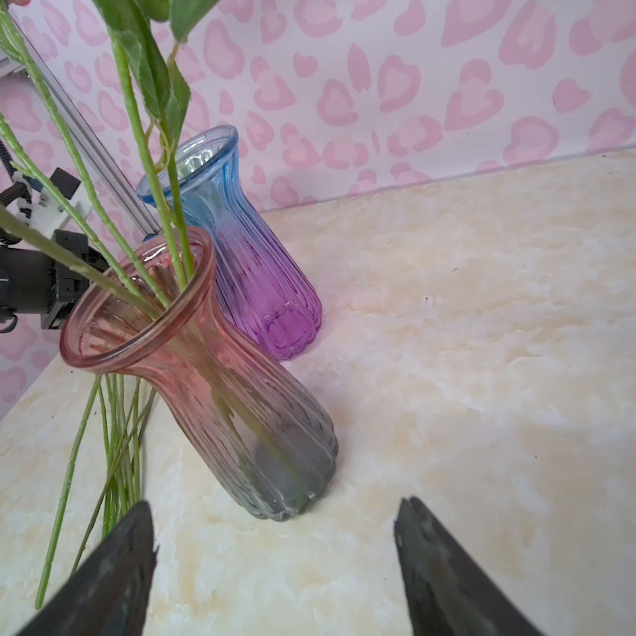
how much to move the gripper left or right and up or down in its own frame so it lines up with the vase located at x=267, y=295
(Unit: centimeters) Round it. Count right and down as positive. (-1, 7)
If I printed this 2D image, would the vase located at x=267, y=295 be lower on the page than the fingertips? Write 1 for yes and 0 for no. 0
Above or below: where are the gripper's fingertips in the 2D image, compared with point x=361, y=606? above
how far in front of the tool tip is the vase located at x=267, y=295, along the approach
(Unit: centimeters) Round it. 29
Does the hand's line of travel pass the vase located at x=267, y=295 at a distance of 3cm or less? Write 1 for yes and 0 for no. 0
